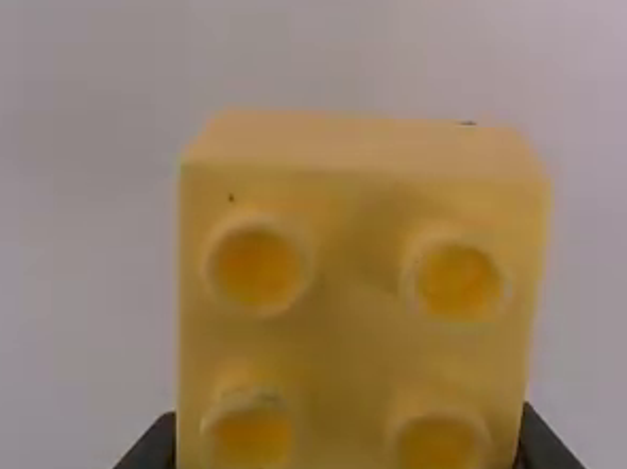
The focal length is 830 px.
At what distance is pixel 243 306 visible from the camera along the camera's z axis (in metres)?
0.076

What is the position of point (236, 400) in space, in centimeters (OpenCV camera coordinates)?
(-0.7, 1.5, 7.9)

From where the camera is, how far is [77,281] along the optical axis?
0.505ft

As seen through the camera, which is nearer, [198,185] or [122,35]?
[198,185]

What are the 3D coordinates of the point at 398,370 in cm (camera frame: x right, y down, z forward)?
(0.8, 1.2, 7.8)

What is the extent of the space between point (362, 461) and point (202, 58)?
0.077 meters

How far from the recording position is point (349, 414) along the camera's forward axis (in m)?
0.080

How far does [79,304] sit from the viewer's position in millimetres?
156

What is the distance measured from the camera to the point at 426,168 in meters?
0.074

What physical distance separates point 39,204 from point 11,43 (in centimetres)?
2.9

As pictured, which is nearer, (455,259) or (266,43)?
(455,259)

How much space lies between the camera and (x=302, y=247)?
0.242ft

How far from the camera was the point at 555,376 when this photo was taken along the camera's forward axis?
15.7 cm

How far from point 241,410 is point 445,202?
0.027 m

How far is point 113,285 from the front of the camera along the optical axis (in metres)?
0.154

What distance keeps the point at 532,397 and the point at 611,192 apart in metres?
0.043

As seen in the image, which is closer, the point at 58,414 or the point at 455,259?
the point at 455,259

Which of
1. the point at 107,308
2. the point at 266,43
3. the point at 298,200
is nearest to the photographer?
the point at 298,200

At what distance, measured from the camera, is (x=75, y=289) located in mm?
155

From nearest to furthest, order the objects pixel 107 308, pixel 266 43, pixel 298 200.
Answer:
pixel 298 200 → pixel 266 43 → pixel 107 308

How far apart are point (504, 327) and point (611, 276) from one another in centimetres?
8.0

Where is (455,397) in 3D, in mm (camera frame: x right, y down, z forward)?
(13, 15, 79)
